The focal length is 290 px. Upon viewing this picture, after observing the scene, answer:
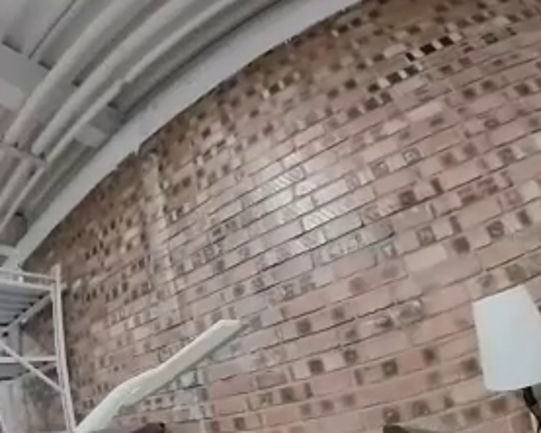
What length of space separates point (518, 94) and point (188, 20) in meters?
1.281

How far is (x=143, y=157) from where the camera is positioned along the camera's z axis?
147.4 cm

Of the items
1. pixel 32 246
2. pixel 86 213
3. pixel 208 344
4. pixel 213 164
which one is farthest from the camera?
pixel 32 246

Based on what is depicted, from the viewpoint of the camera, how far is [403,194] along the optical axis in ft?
2.669

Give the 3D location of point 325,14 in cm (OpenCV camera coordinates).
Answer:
(23.3, -89.2, 120.7)

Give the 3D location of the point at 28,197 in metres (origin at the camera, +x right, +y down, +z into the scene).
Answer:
(-2.079, -0.249, 2.166)

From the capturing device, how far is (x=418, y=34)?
96.9cm

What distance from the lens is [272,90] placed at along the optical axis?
1.191 metres

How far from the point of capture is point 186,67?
1.555 m

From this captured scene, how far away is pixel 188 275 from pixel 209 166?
1.484 ft

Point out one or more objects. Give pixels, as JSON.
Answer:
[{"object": "squeegee blade", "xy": [155, 373]}]

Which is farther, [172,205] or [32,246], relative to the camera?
[32,246]

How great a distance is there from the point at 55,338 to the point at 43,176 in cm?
135.5

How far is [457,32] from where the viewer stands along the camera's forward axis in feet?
2.958

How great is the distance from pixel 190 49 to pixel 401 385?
1861 millimetres

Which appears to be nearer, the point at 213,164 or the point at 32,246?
the point at 213,164

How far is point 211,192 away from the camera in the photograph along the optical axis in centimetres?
115.9

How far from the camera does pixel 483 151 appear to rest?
74.6 cm
